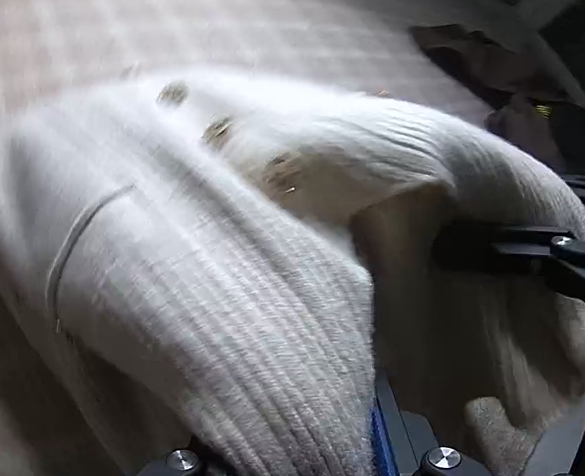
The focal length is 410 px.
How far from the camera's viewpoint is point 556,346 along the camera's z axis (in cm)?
11.5

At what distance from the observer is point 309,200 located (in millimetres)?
109

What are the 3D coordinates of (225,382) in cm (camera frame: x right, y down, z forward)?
(-1.3, 2.8, 7.6)

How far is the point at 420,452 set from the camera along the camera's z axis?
0.249 ft

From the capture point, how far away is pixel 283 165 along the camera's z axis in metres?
0.110

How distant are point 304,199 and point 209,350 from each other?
0.161 ft

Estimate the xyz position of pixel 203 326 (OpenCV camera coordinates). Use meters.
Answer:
(-0.018, 0.017, 0.079)

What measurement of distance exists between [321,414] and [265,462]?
1.5 centimetres

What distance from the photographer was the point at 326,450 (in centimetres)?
7.5

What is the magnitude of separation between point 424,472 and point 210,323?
0.053m

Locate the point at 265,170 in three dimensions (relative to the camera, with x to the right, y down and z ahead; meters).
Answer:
(-0.007, -0.018, 0.110)

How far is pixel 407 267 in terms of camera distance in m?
0.121

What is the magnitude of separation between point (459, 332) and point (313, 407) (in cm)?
6.9

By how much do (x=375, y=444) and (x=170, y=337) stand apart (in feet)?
0.165

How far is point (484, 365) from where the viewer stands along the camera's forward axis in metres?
0.120

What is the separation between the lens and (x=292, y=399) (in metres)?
0.077

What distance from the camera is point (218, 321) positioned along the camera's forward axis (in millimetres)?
80
